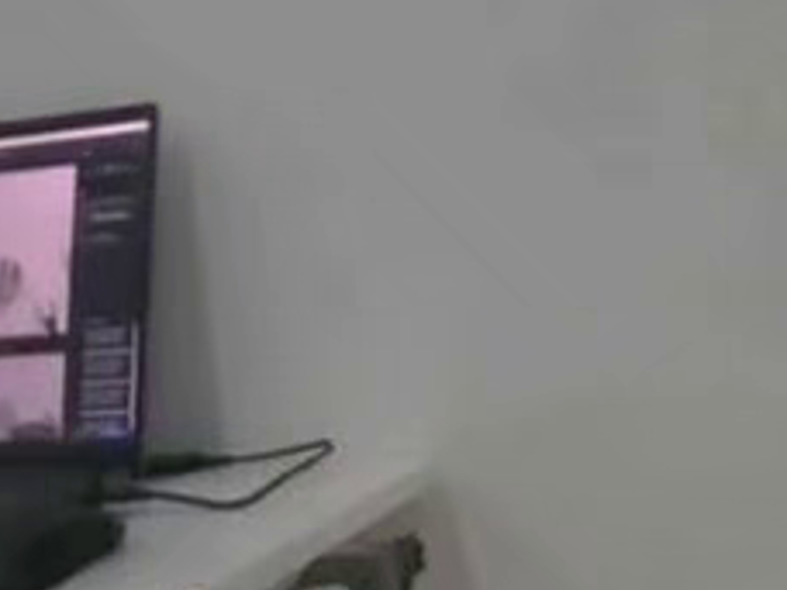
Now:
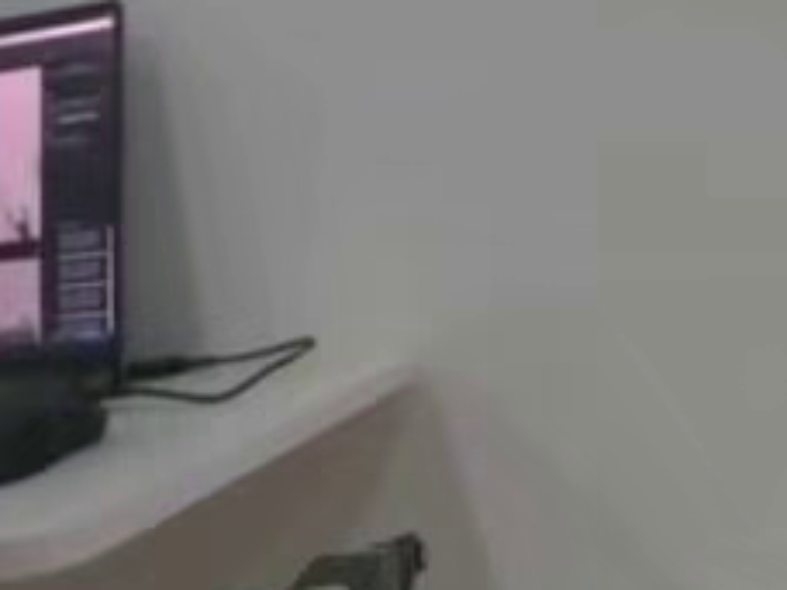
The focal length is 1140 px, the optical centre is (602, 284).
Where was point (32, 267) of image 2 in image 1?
[57, 361]
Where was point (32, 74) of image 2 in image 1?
[68, 172]
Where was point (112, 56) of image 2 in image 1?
[146, 158]
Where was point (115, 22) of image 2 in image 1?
[150, 124]
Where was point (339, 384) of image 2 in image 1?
[355, 493]
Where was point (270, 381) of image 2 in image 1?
[287, 487]
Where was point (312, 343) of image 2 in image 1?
[331, 446]
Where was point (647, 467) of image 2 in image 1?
[658, 583]
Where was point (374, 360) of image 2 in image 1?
[389, 466]
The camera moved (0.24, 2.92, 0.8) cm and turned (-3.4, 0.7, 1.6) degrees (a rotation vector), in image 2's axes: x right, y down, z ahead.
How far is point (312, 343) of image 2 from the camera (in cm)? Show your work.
Match in image 1: (331, 446)
Lens distortion: small
With the camera's turn undone = (331, 446) rotated by (3.4, -0.7, -1.6) degrees = (322, 386)
Shift in y = 386 − 343 = 43 px
Pixels from centre = 386 − 284 = 102 px
Depth = (focal length × move down − pixels from centre × move ahead) ÷ shift = (1140 × 2.92 − 102 × 0.8) ÷ 43 = (3328.8 − 81.6) ÷ 43 = 3247.2 ÷ 43 = 75.5 cm
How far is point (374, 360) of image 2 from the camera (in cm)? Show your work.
Match in image 1: (389, 466)
Lens distortion: small
With the camera's turn undone = (389, 466) rotated by (3.4, -0.7, -1.6) degrees = (380, 404)
Shift in y = 404 − 360 = 44 px
Pixels from centre = 404 − 284 = 120 px
Depth = (focal length × move down − pixels from centre × move ahead) ÷ shift = (1140 × 2.92 − 120 × 0.8) ÷ 44 = (3328.8 − 96) ÷ 44 = 3232.8 ÷ 44 = 73.5 cm
